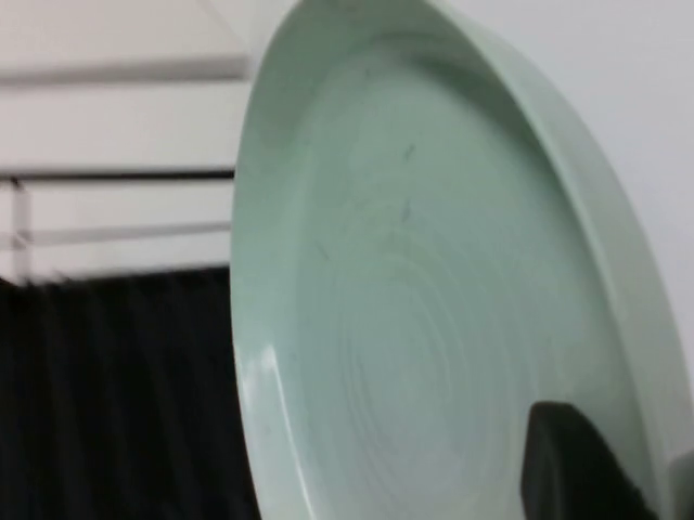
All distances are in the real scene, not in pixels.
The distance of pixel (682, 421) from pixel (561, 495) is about 31 mm.
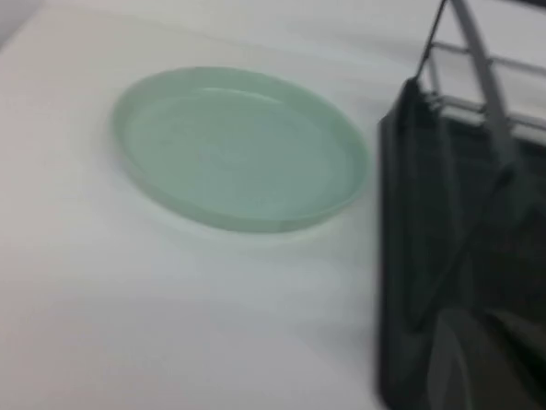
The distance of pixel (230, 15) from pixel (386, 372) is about 399 mm.
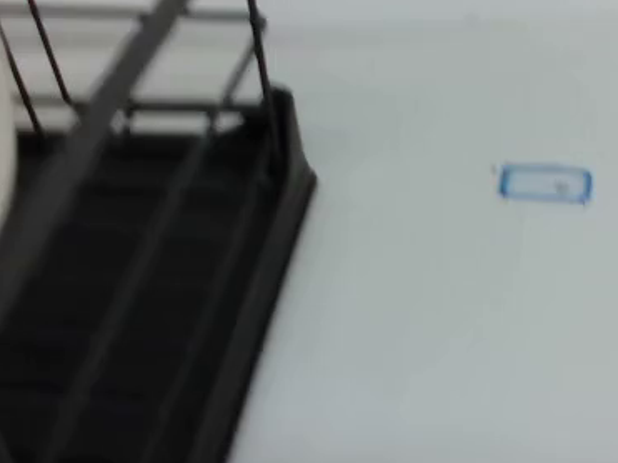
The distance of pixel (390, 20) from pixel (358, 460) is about 313 mm.
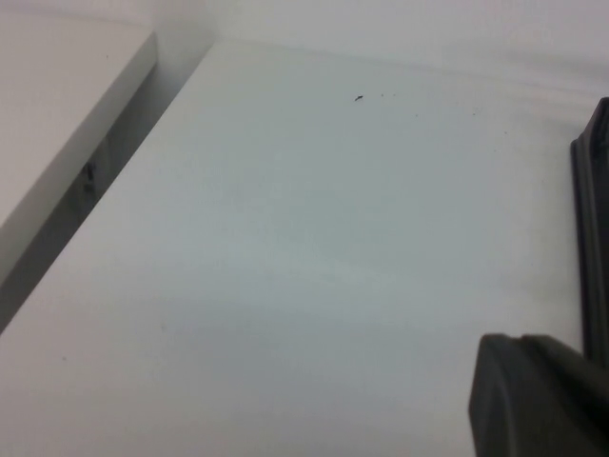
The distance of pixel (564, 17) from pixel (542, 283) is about 312 mm.
